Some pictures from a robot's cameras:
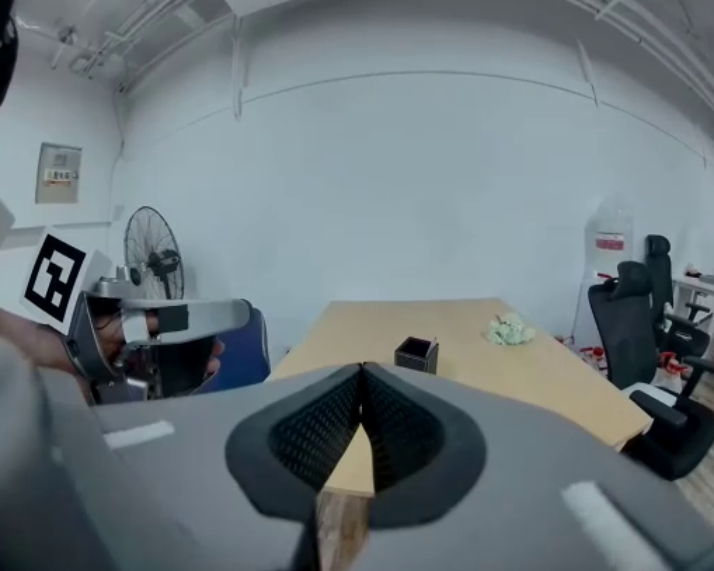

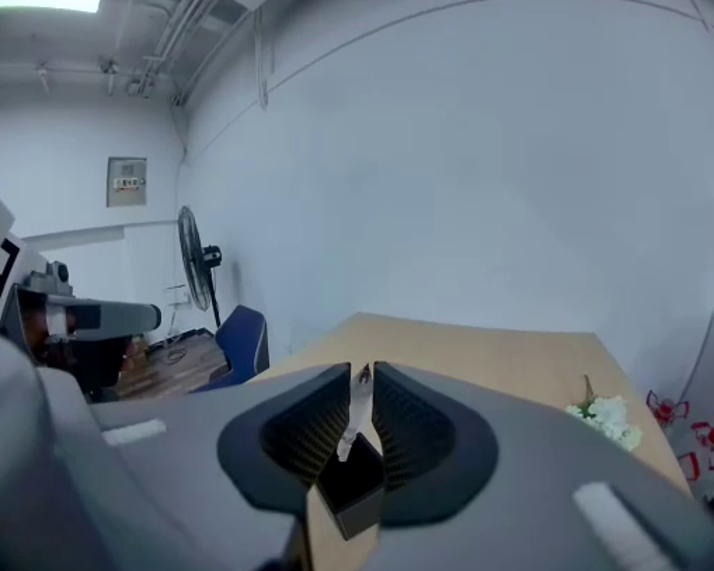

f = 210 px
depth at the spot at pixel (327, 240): 40.4 in
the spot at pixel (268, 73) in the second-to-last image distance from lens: 39.1 in
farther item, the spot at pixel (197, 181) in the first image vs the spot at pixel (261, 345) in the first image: the spot at pixel (197, 181) in the first image
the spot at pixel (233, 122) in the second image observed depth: 50.5 in
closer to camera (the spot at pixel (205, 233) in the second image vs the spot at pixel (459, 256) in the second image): the spot at pixel (459, 256) in the second image
